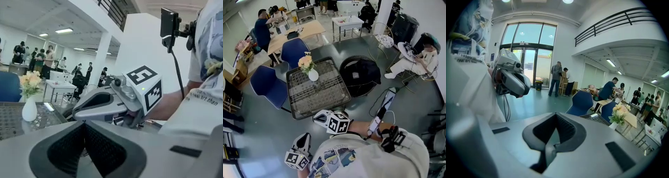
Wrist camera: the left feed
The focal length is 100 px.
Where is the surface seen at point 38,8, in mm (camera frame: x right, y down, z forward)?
(-2201, -2605, 1817)

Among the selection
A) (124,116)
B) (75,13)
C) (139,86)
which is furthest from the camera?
(75,13)

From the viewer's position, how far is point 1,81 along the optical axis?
1.955ft

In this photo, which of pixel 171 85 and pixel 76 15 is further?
pixel 171 85

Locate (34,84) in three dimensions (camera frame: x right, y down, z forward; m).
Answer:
(-0.445, -0.012, 0.445)

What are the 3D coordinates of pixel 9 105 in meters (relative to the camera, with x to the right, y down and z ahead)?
(-0.797, 0.173, 0.508)

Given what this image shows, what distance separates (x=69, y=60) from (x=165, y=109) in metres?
5.869

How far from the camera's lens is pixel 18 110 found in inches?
21.04

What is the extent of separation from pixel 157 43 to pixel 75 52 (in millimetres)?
4357

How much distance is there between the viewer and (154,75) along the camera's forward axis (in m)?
0.196

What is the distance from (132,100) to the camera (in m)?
0.201

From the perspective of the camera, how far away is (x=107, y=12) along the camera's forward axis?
2.712 meters

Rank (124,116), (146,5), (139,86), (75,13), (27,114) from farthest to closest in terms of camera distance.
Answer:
1. (146,5)
2. (75,13)
3. (27,114)
4. (124,116)
5. (139,86)

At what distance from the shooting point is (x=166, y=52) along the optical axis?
10.110 feet

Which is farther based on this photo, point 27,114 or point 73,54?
point 73,54

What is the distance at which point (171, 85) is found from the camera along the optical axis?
3.146 m

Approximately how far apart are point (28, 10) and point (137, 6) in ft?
17.118

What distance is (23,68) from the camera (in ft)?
9.403

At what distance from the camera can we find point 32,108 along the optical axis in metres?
0.493

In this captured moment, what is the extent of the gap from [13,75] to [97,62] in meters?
2.459

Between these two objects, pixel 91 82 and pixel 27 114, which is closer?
pixel 27 114

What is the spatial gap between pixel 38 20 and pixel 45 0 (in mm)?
1752

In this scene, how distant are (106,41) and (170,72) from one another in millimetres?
2335
